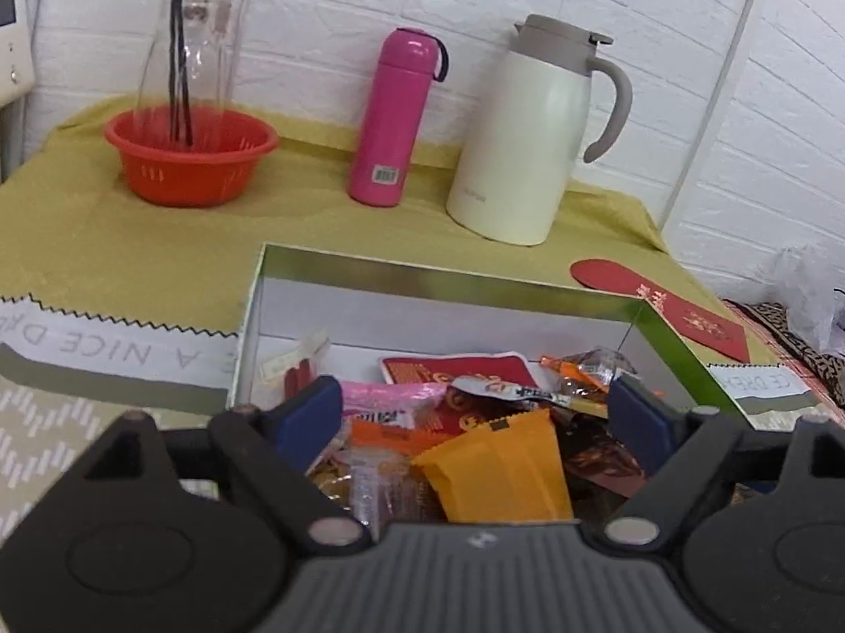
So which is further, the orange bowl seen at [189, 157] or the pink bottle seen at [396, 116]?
the pink bottle
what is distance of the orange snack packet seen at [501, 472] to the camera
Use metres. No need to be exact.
~0.20 metres
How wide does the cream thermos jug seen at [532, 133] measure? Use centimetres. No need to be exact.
~15 centimetres
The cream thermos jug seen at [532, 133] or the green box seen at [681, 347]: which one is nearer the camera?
the green box
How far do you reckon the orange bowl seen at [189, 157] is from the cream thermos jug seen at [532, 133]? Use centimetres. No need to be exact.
~35 centimetres
